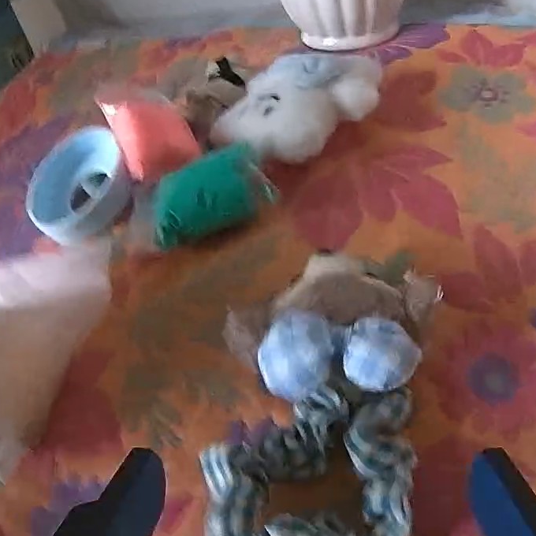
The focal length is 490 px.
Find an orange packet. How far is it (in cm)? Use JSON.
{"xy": [147, 135], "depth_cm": 21.6}
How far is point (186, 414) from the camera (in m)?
0.170
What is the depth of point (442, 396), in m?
0.156
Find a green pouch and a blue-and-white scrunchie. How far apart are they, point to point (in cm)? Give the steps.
Green pouch: at (206, 199), depth ≈ 19.8 cm
Blue-and-white scrunchie: at (309, 502), depth ≈ 14.5 cm
Gap in the image plane ≈ 11.7 cm
Depth gap = 19.8 - 14.5 = 5.3 cm
Straight-line distance = √(gap in the image plane² + depth gap²) = √(11.7² + 5.3²) = 12.8 cm
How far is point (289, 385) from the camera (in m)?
0.129
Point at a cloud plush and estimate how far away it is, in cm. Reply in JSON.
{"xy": [301, 108], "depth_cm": 21.4}
